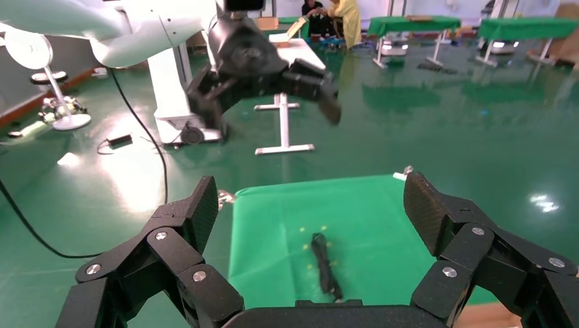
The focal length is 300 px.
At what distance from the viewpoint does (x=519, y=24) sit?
7.967ft
